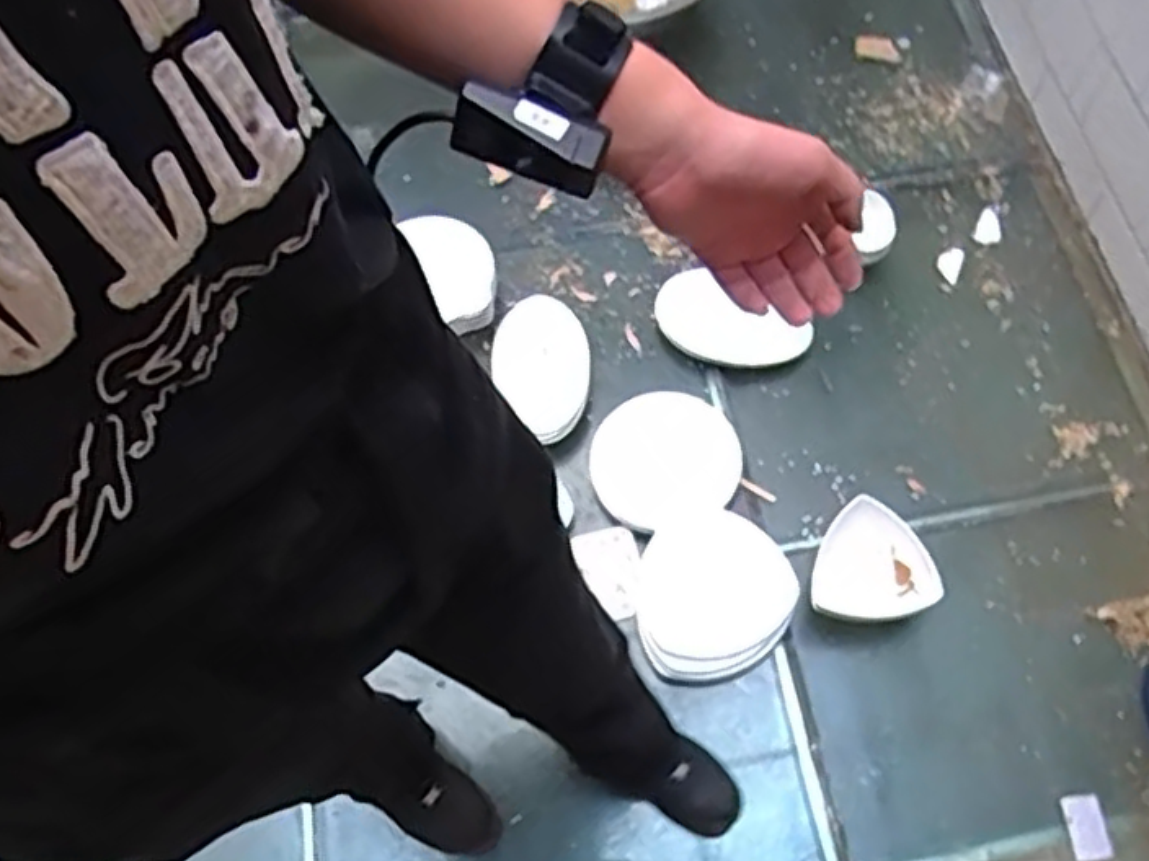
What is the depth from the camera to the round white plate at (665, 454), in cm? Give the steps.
Edge pixels: (587, 462), (743, 462)
Real size parallel to the image plane ≈ 24.6 cm
Size in the image = 743 − 587 = 156 px
Focal length ≈ 980 px
Distance = focal length × real size ÷ size in the image = 980 × 24.6 ÷ 156 = 154.5 cm
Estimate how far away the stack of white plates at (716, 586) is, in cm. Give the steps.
Edge pixels: (716, 510), (716, 683)
Real size parallel to the image plane ≈ 25.5 cm
Size in the image = 683 − 510 = 173 px
Distance = focal length × real size ÷ size in the image = 980 × 25.5 ÷ 173 = 144.5 cm
